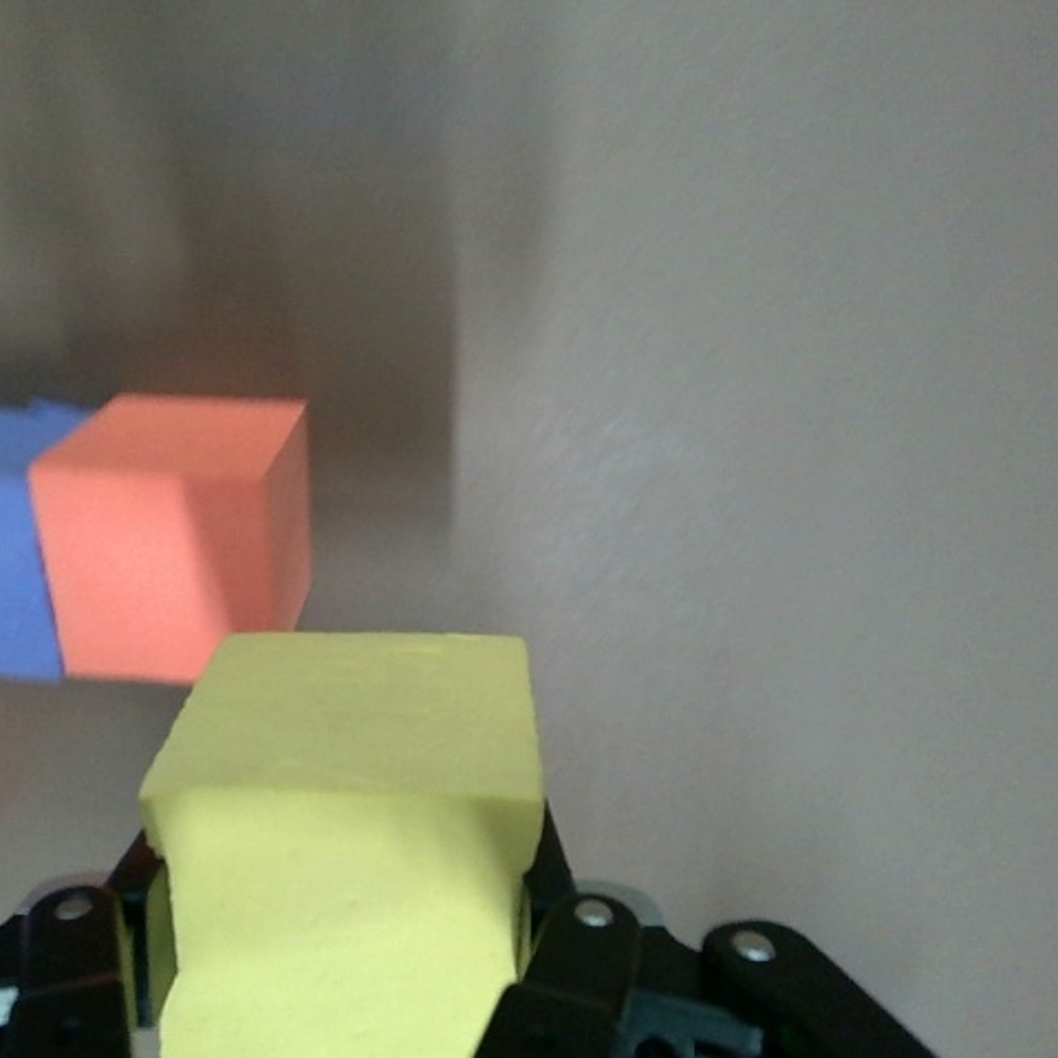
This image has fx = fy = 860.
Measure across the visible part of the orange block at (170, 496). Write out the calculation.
True size ≈ 8.4 cm
Endpoints: (170, 397), (170, 679)
Apparent size = 679 − 397 = 282 px
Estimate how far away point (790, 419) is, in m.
0.249
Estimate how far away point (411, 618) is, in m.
0.288
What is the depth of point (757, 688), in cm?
28.9
